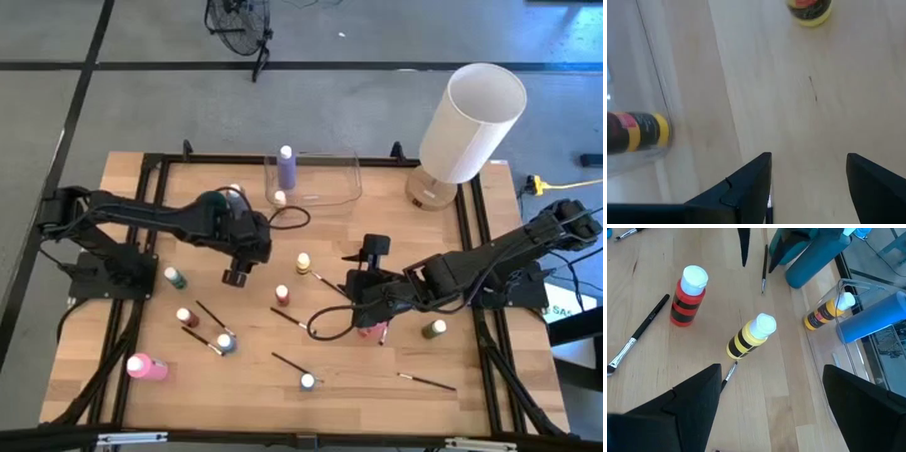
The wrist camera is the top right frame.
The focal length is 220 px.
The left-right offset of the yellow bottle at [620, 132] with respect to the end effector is 13 centimeters to the left.
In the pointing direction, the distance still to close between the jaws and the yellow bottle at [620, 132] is 5 centimeters.
